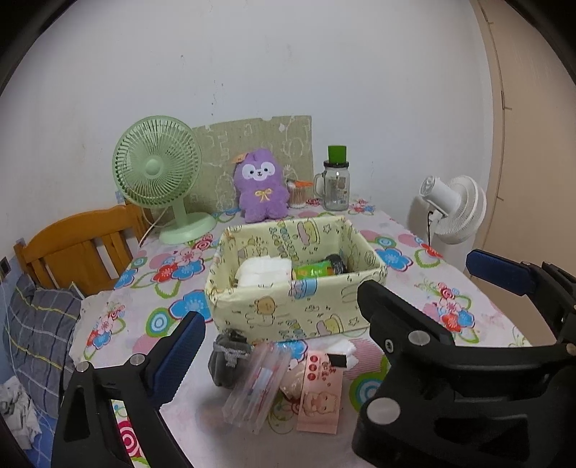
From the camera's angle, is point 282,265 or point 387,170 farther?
point 387,170

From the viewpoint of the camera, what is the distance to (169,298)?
33.6 cm

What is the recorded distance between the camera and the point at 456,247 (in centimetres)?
106.1

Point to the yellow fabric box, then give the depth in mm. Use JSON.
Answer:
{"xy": [295, 288], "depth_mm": 210}

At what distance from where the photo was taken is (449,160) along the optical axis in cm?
76.2

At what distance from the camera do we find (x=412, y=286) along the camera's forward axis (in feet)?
1.08

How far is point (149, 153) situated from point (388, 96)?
767 millimetres

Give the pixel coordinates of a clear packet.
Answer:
[257,385]

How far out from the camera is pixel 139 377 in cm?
5.6

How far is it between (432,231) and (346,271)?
0.63 meters

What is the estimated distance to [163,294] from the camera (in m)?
0.34

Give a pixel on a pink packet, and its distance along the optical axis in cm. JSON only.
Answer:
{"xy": [320, 389], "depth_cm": 18.9}

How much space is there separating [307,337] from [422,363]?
220 mm

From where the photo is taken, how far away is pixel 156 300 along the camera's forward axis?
0.33 metres

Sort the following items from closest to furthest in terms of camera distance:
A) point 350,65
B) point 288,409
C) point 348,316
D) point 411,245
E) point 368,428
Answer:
1. point 368,428
2. point 288,409
3. point 348,316
4. point 411,245
5. point 350,65

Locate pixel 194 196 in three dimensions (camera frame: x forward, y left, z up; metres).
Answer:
(0.642, 0.304, 0.175)

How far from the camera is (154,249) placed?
0.50m

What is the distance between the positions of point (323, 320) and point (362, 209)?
18.26 inches

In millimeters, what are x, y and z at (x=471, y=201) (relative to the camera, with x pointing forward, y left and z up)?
(574, -635, 176)

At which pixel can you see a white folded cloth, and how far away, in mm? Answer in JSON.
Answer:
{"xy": [265, 270], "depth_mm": 292}

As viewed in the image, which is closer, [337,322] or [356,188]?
[337,322]

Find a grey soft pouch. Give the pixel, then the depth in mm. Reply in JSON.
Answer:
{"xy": [229, 360], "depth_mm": 192}
